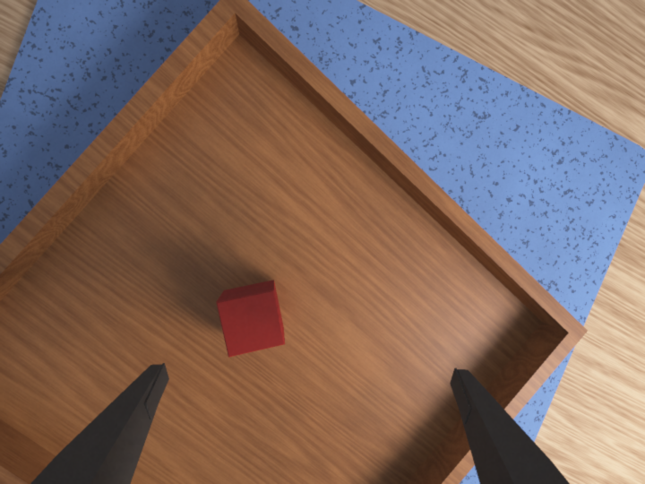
Is the point at (445, 352) located more distant from the camera compared to the point at (48, 286)? Yes
depth of the block at pixel (251, 318) About 16.4 centimetres
Depth of the tray at pixel (245, 211) from the viewer? About 18.5 centimetres
